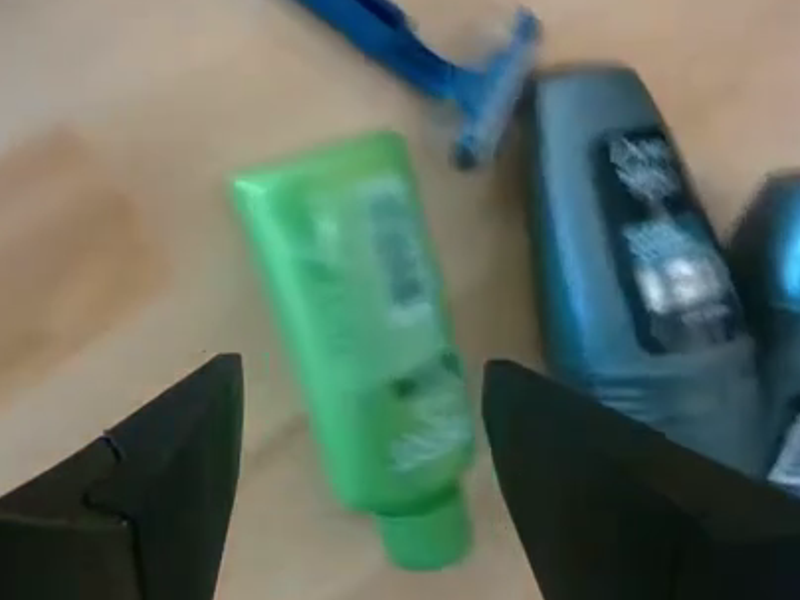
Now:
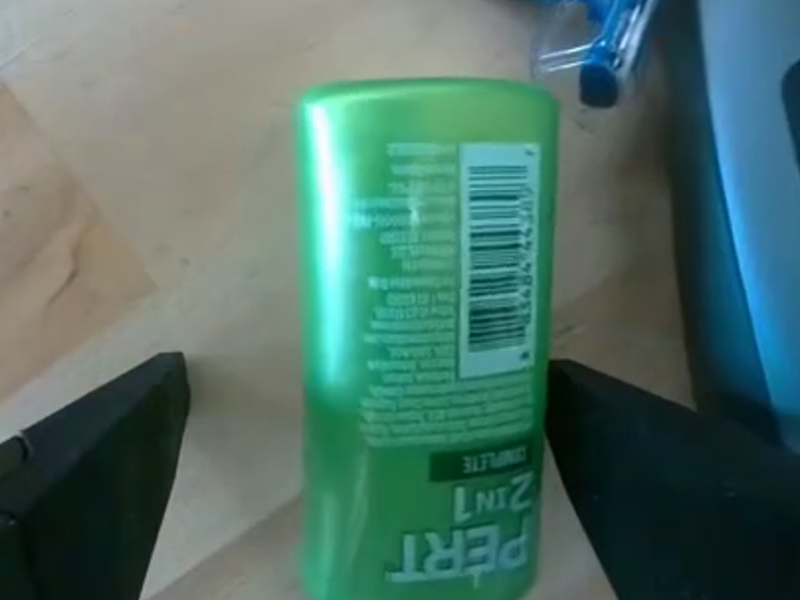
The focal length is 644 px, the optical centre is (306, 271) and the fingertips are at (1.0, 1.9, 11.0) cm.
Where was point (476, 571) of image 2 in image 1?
[440, 448]
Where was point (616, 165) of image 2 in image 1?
[488, 202]
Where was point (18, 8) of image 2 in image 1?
[80, 80]
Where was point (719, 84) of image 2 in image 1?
[550, 148]
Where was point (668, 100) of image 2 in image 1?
[521, 159]
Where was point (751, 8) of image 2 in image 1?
[568, 102]
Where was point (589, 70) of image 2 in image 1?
[457, 145]
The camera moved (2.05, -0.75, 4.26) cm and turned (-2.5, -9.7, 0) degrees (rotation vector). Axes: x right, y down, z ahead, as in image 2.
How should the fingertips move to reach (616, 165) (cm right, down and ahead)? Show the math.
In image 1: (488, 202)
Lens distortion: small
Corrected for the turn = (488, 202) rotated by (2.5, 9.7, 0) degrees = (614, 168)
Disparity in y = 168 − 165 = 3 px, too small to triangulate
Estimated depth ≈ 11.0 cm
Right of the camera = (x − centre x) × depth ÷ focal length = (616 − 306) × 11.0 ÷ 644 = 5.3 cm
Down from the camera = (y − centre y) × depth ÷ focal length = (165 − 271) × 11.0 ÷ 644 = -1.8 cm
Offset = (right, down, depth) − fingertips = (5.3, -1.8, 11.0) − (1.0, 1.9, 11.0) = (4.3, -3.7, 0.0) cm
Would closing now pinch that exact spot? no
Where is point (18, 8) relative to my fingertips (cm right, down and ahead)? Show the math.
In image 1: (80, 80)
Lens distortion: small
Corrected for the turn = (80, 80) rotated by (2.5, 9.7, 0) degrees = (194, 58)
Disparity in x = 194 − 18 = 176 px
Pixels from centre = 194 − 306 = -112 px
Depth = (focal length × move right − pixels from centre × move ahead) ÷ disparity = (644 × 2.05 − (-112) × 4.26) ÷ 176 = (1320.2 − (-477.12)) ÷ 176 = 1797.32 ÷ 176 = 10.2 cm
Right of the camera = (x − centre x) × depth ÷ focal length = (18 − 306) × 10.2 ÷ 644 = -4.6 cm
Down from the camera = (y − centre y) × depth ÷ focal length = (8 − 271) × 10.2 ÷ 644 = -4.2 cm
Offset = (right, down, depth) − fingertips = (-4.6, -4.2, 10.2) − (1.0, 1.9, 11.0) = (-5.6, -6.1, -0.8) cm
Would closing now pinch that exact spot? no
